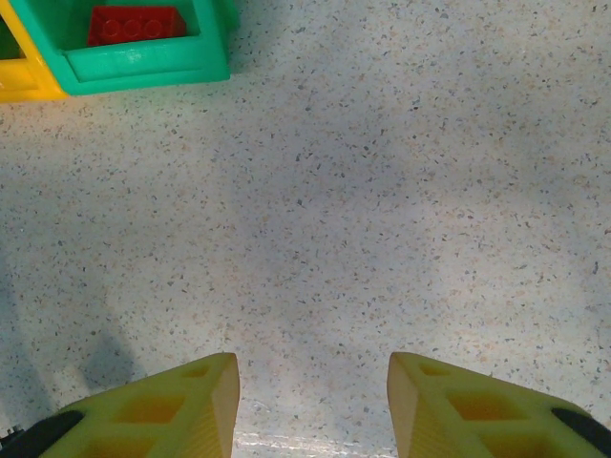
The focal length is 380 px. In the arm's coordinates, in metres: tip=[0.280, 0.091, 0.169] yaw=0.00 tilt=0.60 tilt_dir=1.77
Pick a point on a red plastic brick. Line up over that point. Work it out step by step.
Red plastic brick: pixel (115, 24)
Spot straight below the gripper: (344, 315)
Error right in the image ~ -0.157 m
Error up in the image ~ 0.208 m
Image right, in the arm's axes = (cos(yaw), sin(yaw)) = (cos(0.00), sin(0.00)) = (1.000, 0.000)
Image up, in the arm's axes = (-sin(yaw), cos(yaw)) = (0.000, 1.000)
Move = error right * image right + error up * image up = -0.157 * (1.000, 0.000) + 0.208 * (0.000, 1.000) = (-0.157, 0.208) m
New position = tip + move = (0.280, 0.091) + (-0.157, 0.208) = (0.123, 0.299) m
Length of the move = sqrt((-0.157)**2 + 0.208**2) = 0.261 m
Lined up before moving (within 0.02 m)? 0.261 >= 0.02, so no
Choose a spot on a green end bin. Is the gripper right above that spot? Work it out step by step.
Green end bin: pixel (194, 57)
Spot straight below the gripper: (344, 315)
Error right in the image ~ -0.090 m
Error up in the image ~ 0.167 m
Image right, in the arm's axes = (cos(yaw), sin(yaw)) = (cos(0.00), sin(0.00)) = (1.000, 0.000)
Image up, in the arm's axes = (-sin(yaw), cos(yaw)) = (0.000, 1.000)
Move = error right * image right + error up * image up = -0.090 * (1.000, 0.000) + 0.167 * (0.000, 1.000) = (-0.090, 0.167) m
New position = tip + move = (0.280, 0.091) + (-0.090, 0.167) = (0.190, 0.258) m
Length of the move = sqrt((-0.090)**2 + 0.167**2) = 0.190 m
Lined up (within 0.02 m)? 0.190 >= 0.02, so no
